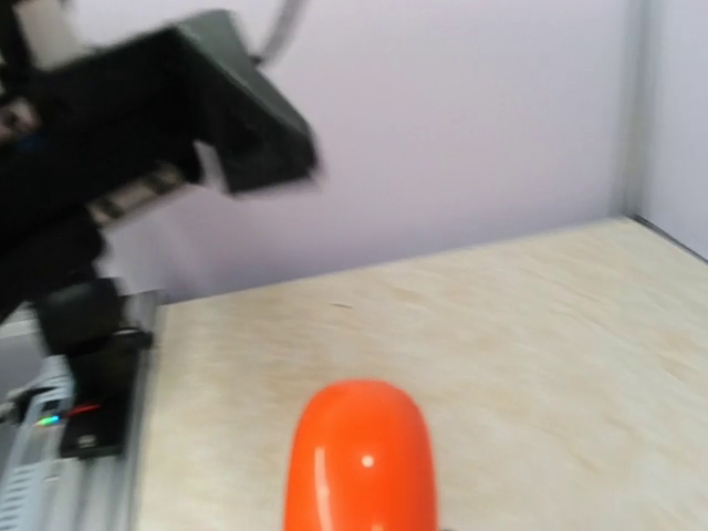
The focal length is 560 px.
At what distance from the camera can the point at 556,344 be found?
0.57 metres

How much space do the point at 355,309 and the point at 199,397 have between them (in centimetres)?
21.7

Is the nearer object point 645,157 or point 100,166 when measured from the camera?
point 100,166

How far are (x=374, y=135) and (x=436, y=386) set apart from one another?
1.191ft

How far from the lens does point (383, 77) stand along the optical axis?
71.2 cm

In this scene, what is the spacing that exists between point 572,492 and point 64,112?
1.362 ft

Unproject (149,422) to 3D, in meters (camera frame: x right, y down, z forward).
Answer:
(-0.193, 0.152, 0.521)

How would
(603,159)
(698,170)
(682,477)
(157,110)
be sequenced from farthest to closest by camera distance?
(603,159)
(698,170)
(682,477)
(157,110)

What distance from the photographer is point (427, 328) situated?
2.045 ft

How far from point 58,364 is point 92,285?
7.97 inches

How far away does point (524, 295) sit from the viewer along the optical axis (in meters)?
0.66

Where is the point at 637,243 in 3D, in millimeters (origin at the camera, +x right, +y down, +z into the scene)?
(412, -31, 752)

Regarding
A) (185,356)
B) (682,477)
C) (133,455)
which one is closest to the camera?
(682,477)

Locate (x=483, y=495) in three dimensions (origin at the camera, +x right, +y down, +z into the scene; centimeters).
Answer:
(10.4, 17.5, 40.8)

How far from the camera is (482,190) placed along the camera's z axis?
81.7cm

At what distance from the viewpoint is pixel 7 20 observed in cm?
20.5

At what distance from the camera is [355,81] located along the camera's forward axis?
0.71m

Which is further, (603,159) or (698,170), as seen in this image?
(603,159)

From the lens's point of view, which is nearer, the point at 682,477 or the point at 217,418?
the point at 682,477

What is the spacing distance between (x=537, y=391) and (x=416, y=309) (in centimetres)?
19.2

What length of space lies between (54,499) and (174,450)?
0.11 meters

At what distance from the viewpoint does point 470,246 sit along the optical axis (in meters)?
0.85

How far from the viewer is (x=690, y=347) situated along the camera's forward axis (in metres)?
0.53
